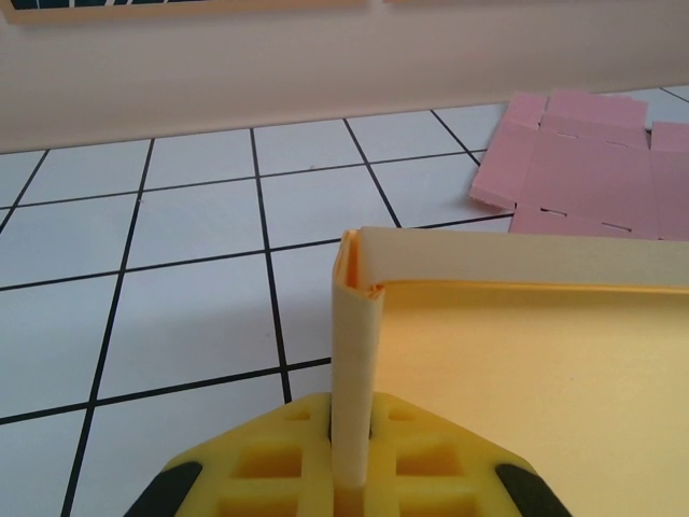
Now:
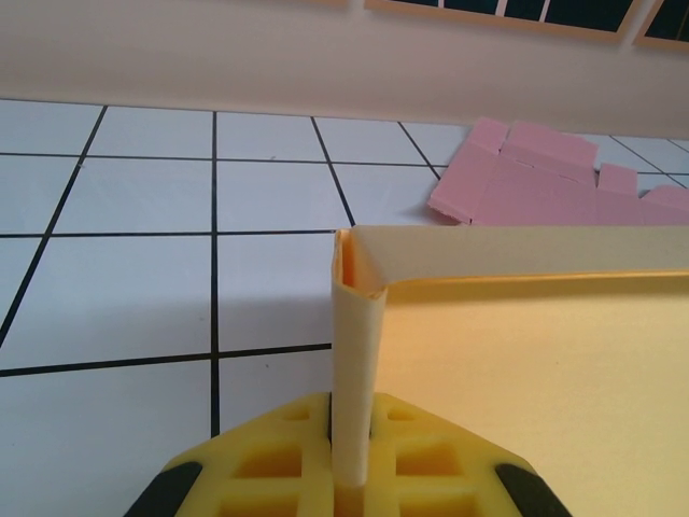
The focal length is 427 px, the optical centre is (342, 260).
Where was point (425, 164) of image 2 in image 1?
[463, 151]
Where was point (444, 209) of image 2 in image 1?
[485, 197]
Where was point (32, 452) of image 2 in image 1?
[141, 469]
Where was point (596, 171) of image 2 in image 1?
[648, 131]
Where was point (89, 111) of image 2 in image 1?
[139, 146]
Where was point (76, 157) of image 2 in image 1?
[135, 193]
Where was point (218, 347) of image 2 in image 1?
[285, 360]
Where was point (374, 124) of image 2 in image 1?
[406, 116]
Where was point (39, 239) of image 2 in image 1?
[116, 276]
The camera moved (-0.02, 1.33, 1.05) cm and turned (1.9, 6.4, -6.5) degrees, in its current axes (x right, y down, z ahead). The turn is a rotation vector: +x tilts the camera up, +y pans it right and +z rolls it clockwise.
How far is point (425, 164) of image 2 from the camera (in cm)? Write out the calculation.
Same point in image 1: (463, 151)
Lens distortion: small
Corrected for the turn = (463, 151) rotated by (-1.9, -6.4, 6.5) degrees = (423, 180)
Parallax in y = 180 - 164 = 16 px
Pixels from centre = 180 - 260 = -80 px
Depth = (focal length · move down - pixels from centre · move ahead) / parallax = (427 · 1.33 - (-80) · 1.05) / 16 = (567.91 - (-84)) / 16 = 651.91 / 16 = 40.7 cm
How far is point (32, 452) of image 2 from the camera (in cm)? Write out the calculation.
Same point in image 1: (141, 469)
Lens distortion: small
Corrected for the turn = (141, 469) rotated by (-1.9, -6.4, 6.5) degrees = (49, 472)
Parallax in y = 472 - 452 = 20 px
Pixels from centre = 472 - 260 = 212 px
Depth = (focal length · move down - pixels from centre · move ahead) / parallax = (427 · 1.33 - 212 · 1.05) / 20 = (567.91 - 222.6) / 20 = 345.31 / 20 = 17.3 cm
